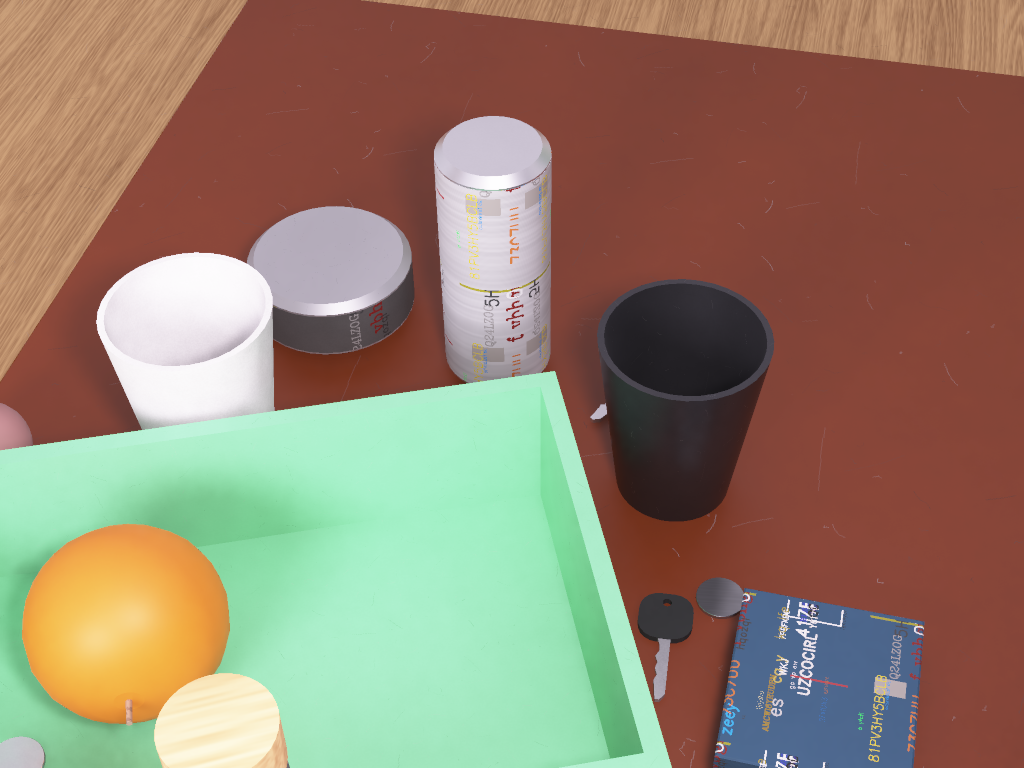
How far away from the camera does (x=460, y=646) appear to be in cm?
66.2

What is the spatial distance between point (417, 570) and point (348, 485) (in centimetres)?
4.9

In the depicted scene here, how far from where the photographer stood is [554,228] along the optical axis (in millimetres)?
861

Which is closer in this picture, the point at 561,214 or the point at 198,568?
the point at 198,568

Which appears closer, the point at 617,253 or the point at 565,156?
the point at 617,253

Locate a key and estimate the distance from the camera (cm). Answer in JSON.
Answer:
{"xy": [664, 630], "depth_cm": 66.6}

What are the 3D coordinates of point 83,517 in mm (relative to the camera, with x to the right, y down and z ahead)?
(-187, 58, 674)

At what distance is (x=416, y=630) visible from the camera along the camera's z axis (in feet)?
2.19

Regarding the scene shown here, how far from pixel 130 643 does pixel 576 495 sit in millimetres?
183

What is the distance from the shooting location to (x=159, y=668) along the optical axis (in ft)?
1.94

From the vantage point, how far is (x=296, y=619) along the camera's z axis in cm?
67.3

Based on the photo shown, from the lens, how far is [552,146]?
0.91 m

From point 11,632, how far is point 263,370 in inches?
6.19

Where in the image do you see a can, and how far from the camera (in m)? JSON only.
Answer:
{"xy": [495, 247], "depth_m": 0.701}

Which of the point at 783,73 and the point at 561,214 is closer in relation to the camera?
the point at 561,214

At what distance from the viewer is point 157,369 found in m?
0.64

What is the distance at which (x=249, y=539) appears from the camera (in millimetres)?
704

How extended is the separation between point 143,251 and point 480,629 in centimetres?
31.9

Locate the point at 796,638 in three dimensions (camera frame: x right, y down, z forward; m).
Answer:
(0.116, 0.104, 0.633)
